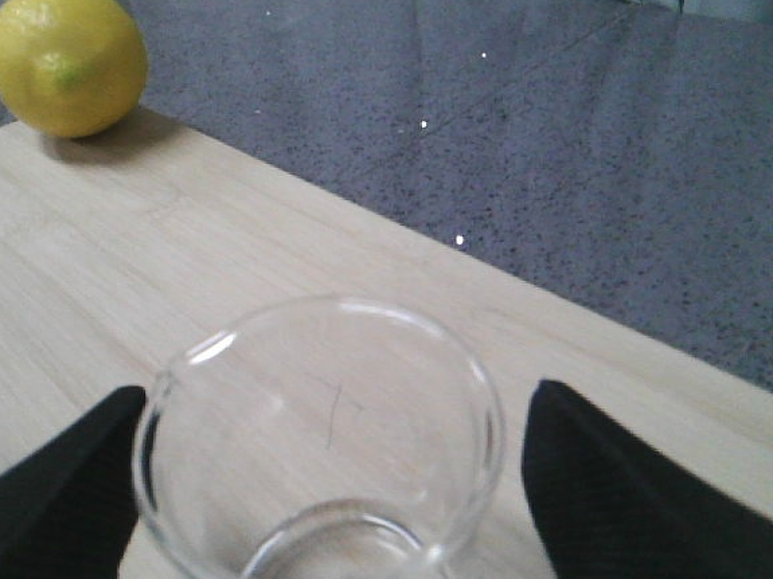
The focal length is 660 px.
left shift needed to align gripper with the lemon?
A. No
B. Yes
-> B
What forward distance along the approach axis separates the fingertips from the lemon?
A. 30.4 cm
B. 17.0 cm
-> B
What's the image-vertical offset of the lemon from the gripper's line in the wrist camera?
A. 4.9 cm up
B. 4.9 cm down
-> A
